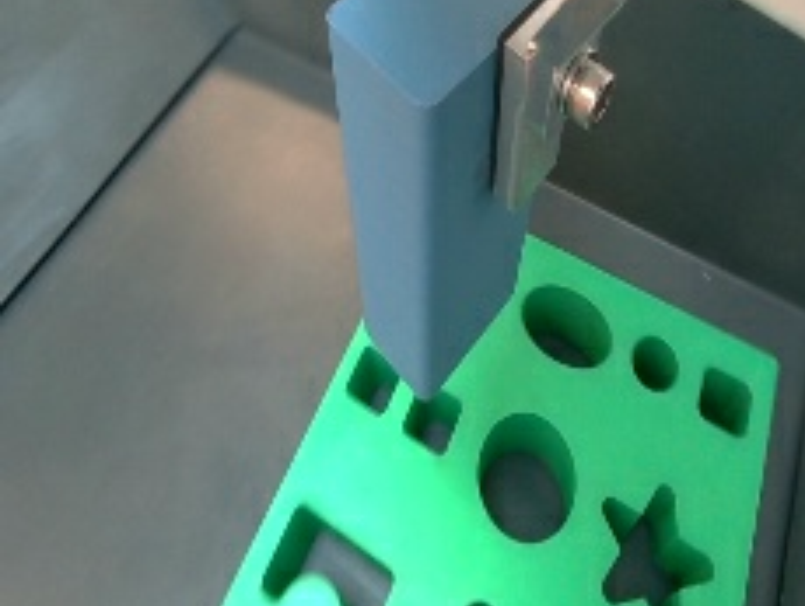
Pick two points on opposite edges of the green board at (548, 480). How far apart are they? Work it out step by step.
True size ≈ 24.0 cm
Edge pixels: (302, 445), (752, 509)
Size in the image = sqrt((752 - 302)^2 + (509 - 445)^2) = 455 px
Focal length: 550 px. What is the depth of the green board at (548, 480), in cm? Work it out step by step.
Depth = focal length * true size / size in the image = 550 * 24.0 / 455 = 29.0 cm
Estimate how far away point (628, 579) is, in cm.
30.9
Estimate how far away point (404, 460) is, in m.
0.30
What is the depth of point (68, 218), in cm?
44.4
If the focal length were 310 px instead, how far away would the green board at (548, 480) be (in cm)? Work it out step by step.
Depth = focal length * true size / size in the image = 310 * 24.0 / 455 = 16.4 cm
